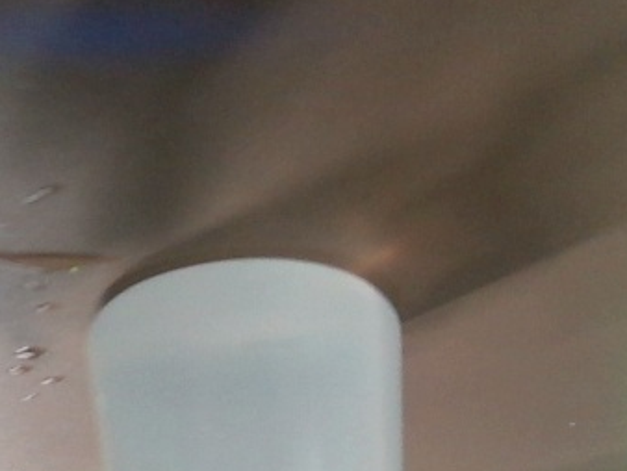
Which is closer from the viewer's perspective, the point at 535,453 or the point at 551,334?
the point at 551,334

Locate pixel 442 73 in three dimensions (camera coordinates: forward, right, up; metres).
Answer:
(0.101, 0.017, 0.021)

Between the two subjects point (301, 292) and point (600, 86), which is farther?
point (301, 292)

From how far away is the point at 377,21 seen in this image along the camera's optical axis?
0.299 ft

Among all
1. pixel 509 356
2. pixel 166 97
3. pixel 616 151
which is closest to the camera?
pixel 166 97

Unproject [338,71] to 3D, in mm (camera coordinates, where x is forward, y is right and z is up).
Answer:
(98, 3, 21)

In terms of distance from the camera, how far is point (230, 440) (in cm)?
13.3

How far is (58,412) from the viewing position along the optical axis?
0.717ft

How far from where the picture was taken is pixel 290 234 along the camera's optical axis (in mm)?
135

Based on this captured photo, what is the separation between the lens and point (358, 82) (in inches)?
3.96

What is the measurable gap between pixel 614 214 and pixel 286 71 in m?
0.077

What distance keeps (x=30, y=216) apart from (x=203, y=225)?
29 millimetres

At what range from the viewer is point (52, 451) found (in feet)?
0.871

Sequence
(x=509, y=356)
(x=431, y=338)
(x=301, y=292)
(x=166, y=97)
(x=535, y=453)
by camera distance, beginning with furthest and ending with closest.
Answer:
(x=535, y=453)
(x=509, y=356)
(x=431, y=338)
(x=301, y=292)
(x=166, y=97)

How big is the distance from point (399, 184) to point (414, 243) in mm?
23

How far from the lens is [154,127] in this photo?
0.103 meters

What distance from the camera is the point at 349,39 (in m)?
0.093

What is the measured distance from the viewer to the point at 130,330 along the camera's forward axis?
0.473 ft

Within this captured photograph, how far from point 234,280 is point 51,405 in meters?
0.106

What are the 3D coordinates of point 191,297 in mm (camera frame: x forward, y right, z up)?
(140, -24, -12)

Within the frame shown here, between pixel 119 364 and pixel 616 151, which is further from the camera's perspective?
pixel 119 364

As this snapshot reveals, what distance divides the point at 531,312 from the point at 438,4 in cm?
11.0

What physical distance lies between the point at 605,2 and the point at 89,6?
0.062m
